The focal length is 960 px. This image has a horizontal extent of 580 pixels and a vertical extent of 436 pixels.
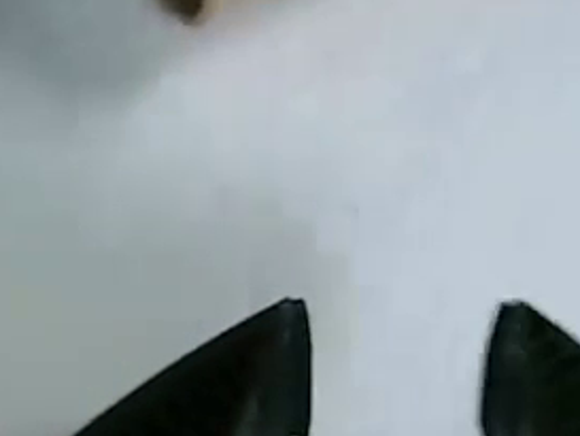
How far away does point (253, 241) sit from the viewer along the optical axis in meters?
0.19

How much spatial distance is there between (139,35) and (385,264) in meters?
0.07

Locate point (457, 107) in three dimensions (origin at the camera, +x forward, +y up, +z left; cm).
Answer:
(19.5, 2.3, -3.4)

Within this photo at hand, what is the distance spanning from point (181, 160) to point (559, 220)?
7.6 cm

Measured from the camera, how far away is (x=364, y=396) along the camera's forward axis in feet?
0.58

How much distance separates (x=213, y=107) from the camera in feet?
0.65

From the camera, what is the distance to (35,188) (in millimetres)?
193

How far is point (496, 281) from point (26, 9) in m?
0.11

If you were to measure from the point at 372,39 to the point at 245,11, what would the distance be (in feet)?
0.09

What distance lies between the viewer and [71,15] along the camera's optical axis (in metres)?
0.20

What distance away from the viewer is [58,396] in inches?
7.06

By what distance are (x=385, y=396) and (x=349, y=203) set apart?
0.04 metres

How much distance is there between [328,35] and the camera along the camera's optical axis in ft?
0.66

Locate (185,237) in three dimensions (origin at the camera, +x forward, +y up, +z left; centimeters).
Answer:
(18.8, -0.4, 2.0)

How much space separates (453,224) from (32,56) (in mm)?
93

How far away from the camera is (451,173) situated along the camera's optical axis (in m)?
0.19

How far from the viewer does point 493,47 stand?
0.20 m

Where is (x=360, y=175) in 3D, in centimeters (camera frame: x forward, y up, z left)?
(19.0, 0.8, -1.4)
